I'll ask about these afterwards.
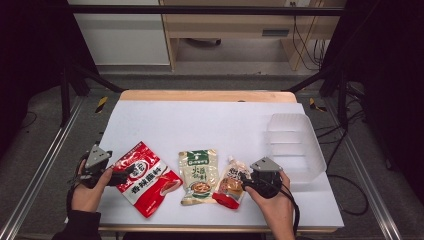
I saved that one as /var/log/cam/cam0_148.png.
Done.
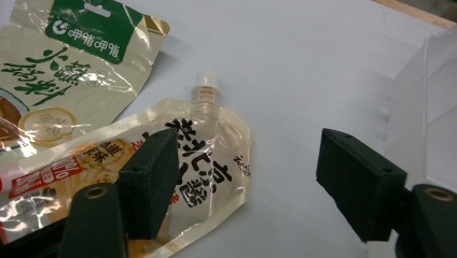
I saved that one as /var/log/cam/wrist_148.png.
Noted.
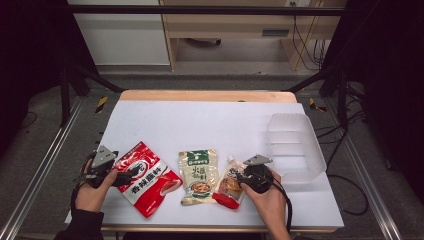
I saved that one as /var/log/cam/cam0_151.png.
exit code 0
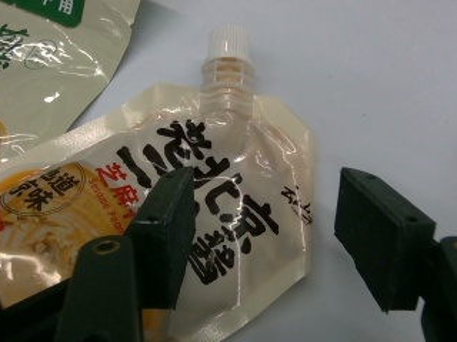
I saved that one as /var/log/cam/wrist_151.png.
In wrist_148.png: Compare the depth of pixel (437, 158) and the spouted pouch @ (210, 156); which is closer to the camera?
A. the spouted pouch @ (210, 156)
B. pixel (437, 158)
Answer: A. the spouted pouch @ (210, 156)
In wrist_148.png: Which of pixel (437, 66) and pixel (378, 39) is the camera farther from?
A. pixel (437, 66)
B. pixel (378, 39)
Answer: B. pixel (378, 39)
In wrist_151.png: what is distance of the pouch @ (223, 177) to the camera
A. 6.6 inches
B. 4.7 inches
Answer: B. 4.7 inches
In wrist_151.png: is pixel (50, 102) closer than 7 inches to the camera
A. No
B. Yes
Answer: B. Yes
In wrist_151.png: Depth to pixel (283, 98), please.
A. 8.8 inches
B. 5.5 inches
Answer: B. 5.5 inches
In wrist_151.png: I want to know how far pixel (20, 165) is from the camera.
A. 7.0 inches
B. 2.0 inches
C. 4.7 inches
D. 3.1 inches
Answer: C. 4.7 inches
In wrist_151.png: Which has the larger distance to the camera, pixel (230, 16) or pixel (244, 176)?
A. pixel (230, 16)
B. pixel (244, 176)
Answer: A. pixel (230, 16)
